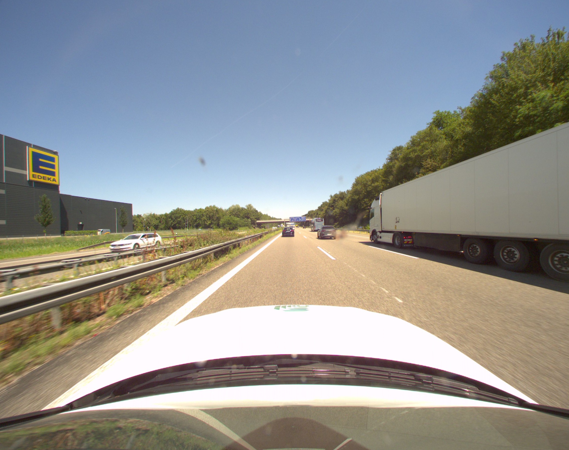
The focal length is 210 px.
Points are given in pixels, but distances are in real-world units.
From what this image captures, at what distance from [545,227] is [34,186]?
103 metres

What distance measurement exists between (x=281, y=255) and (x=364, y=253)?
14.8 feet

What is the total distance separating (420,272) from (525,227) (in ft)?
10.2

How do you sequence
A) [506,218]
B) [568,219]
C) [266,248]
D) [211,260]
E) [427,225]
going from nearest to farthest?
[568,219], [506,218], [211,260], [427,225], [266,248]

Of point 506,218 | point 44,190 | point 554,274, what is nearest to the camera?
point 554,274

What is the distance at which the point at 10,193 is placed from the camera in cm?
6042

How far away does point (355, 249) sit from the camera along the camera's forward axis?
43.9 ft

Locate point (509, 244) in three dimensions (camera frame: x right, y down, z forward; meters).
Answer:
(7.19, 0.62, 6.71)

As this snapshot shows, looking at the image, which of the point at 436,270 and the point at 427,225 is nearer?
the point at 436,270

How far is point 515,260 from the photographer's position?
21.6 feet

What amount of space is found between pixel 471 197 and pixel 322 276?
667 cm

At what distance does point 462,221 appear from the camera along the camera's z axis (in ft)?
27.5

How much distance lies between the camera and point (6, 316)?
8.18 feet

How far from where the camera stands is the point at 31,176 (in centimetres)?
6506

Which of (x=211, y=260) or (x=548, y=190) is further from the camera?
(x=211, y=260)

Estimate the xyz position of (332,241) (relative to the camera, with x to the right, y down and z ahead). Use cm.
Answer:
(479, 159, 2135)

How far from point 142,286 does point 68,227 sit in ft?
355

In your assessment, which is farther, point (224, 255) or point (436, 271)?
point (224, 255)

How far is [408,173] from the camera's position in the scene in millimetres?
33556

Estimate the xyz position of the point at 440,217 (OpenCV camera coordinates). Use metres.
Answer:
(7.14, -0.33, 9.66)

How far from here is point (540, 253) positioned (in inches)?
231

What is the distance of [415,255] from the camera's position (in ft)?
33.6

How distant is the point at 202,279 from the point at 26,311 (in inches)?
151
